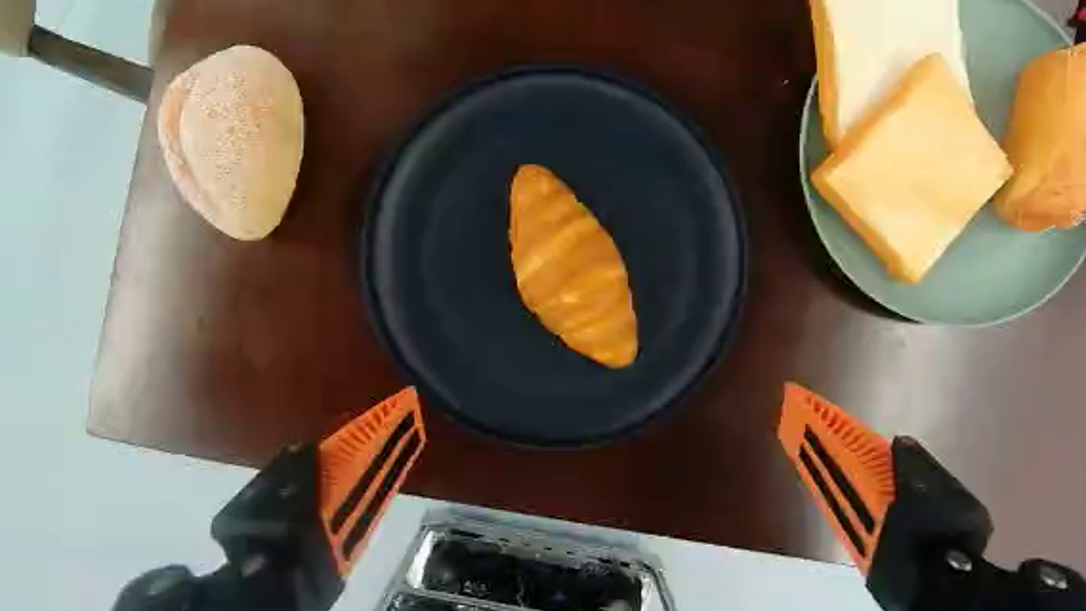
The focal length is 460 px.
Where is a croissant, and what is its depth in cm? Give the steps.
Pixel: (573, 268)
Edges: (517, 170), (615, 366)
Apparent span = sqrt((615 - 517)^2 + (366 - 170)^2) = 219 px
True span ≈ 14.2 cm
Distance = focal length * true span / apparent span = 460 * 14.2 / 219 = 29.8 cm
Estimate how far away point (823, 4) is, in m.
0.294
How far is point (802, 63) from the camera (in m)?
0.336
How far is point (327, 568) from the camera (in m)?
0.117
